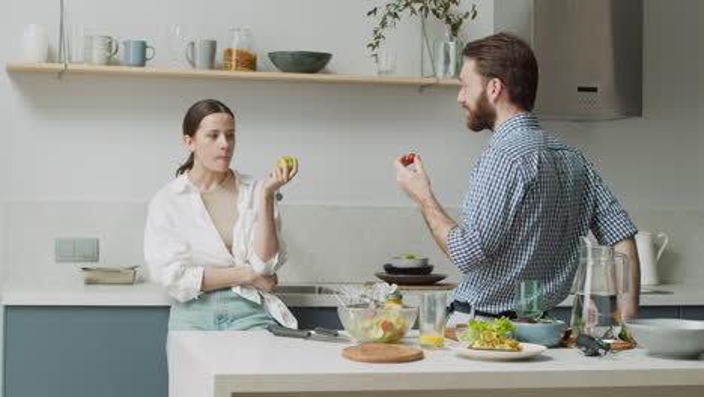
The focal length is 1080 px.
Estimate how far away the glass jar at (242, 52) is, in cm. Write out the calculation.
Opposite edges: (240, 27), (241, 71)
Physical span ≈ 17.2 cm
Span in pixels = sqrt((241 - 240)^2 + (71 - 27)^2) = 44 px
Distance from the camera = focal length * physical span / span in pixels = 1080 * 17.2 / 44 = 422.2 cm
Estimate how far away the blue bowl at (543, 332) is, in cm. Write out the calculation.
Opposite edges: (513, 333), (565, 333)
Physical span ≈ 11.6 cm
Span in pixels = 565 - 513 = 52 px
Distance from the camera = focal length * physical span / span in pixels = 1080 * 11.6 / 52 = 240.9 cm
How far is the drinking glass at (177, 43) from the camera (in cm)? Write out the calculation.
Opposite edges: (177, 24), (179, 67)
Physical span ≈ 17.0 cm
Span in pixels = sqrt((179 - 177)^2 + (67 - 24)^2) = 43 px
Distance from the camera = focal length * physical span / span in pixels = 1080 * 17.0 / 43 = 427.0 cm
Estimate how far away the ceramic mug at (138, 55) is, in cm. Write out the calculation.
Opposite edges: (121, 52), (155, 52)
Physical span ≈ 13.0 cm
Span in pixels = 155 - 121 = 34 px
Distance from the camera = focal length * physical span / span in pixels = 1080 * 13.0 / 34 = 412.9 cm
